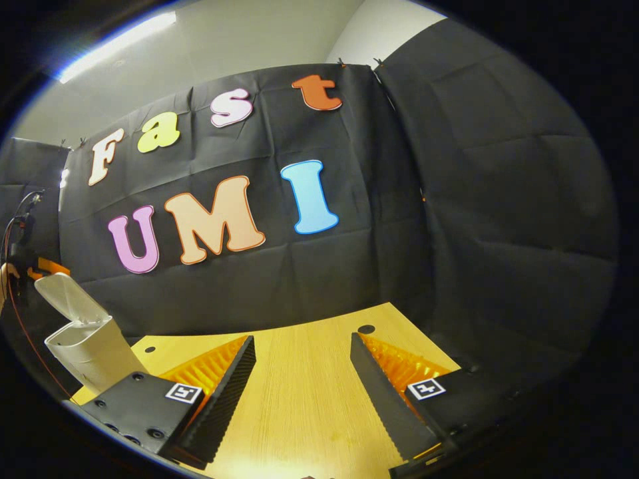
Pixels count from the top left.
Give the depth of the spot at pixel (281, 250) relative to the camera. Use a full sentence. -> The spot at pixel (281, 250) is at a depth of 77.5 centimetres.
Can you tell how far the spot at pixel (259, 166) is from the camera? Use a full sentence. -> The distance between the lens and the spot at pixel (259, 166) is 76.7 centimetres.
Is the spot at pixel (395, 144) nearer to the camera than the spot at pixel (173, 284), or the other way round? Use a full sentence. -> Between the spot at pixel (395, 144) and the spot at pixel (173, 284), the nearer to the camera turns out to be the spot at pixel (173, 284).
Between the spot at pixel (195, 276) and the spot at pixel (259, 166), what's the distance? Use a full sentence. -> In the real scene, the spot at pixel (195, 276) and the spot at pixel (259, 166) are separated by 53.6 centimetres, point to point.
